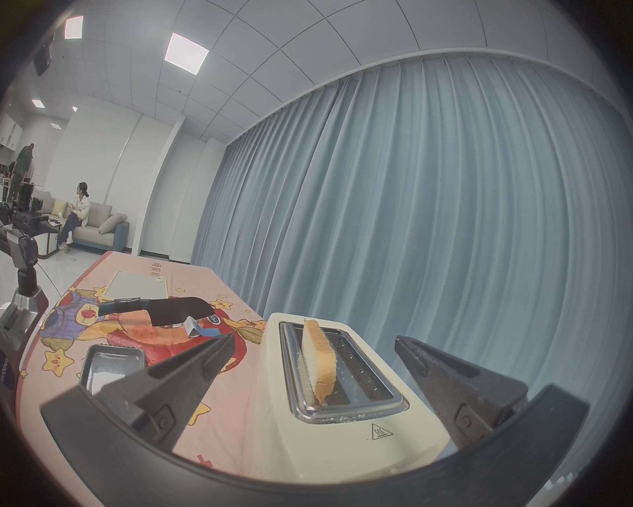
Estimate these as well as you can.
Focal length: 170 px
Q1. For this image, determine the depth of the point at (164, 198). (in feet)
A1. Roughly 9.0 ft.

Q2. Compared with the point at (228, 279), is the point at (411, 289) farther from the camera?
A2. no

Q3. Of the point at (175, 178) and the point at (322, 339), which is a longer way from the camera?
A3. The point at (175, 178) is further.

Q4. What's the camera depth reading for the point at (190, 235), in feet?
A4. Around 10.4 ft.

Q5. How far back from the lens is the point at (431, 291), in feet?
A5. Somewhere near 2.2 ft.

Q6. Could you tell me how far apart the point at (228, 279) and the point at (411, 289) really are, in feet?
A6. About 6.0 ft apart.

